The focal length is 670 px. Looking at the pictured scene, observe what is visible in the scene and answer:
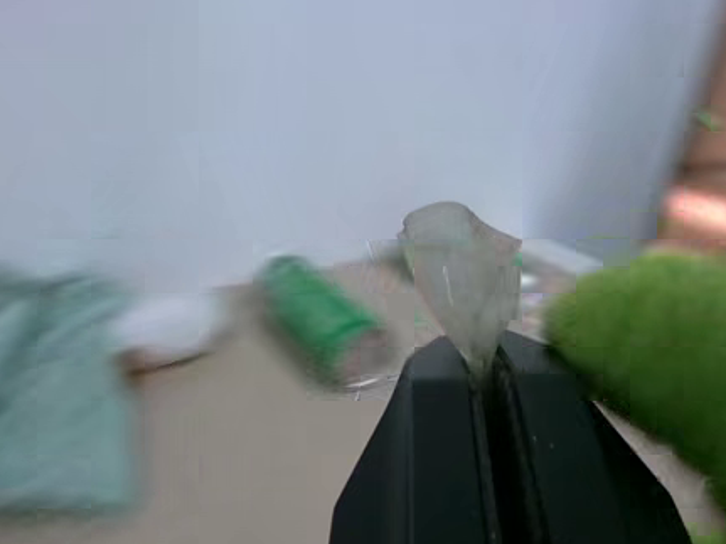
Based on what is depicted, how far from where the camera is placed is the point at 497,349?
0.084 metres

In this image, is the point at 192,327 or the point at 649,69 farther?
the point at 649,69

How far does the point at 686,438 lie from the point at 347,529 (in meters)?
0.040

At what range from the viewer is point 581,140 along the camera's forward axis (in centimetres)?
88.1

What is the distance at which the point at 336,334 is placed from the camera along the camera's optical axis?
465 millimetres

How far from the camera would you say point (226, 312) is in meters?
0.553

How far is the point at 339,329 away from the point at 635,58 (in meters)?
0.666

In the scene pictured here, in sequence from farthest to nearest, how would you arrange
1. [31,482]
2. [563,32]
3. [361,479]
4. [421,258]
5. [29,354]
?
[563,32]
[29,354]
[31,482]
[421,258]
[361,479]

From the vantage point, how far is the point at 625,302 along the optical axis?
79mm

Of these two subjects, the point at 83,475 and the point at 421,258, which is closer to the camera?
the point at 421,258

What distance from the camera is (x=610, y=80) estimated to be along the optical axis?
0.876 m

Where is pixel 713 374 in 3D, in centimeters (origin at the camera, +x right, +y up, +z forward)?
(3.8, -1.1, 6.9)

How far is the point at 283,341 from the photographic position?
52.6 centimetres

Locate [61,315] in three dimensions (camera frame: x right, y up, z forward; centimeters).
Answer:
(-20.3, -3.0, 46.1)

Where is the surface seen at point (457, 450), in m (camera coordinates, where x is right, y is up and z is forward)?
(0.009, -0.018, 0.064)

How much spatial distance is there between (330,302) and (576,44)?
1.719ft

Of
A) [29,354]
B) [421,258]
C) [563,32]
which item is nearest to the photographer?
[421,258]

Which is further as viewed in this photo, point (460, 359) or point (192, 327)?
point (192, 327)

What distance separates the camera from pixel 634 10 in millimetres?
853

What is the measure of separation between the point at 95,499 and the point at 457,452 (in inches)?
12.93

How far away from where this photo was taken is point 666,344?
0.239 feet

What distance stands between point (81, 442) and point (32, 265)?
164mm

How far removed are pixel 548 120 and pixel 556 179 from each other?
88 millimetres
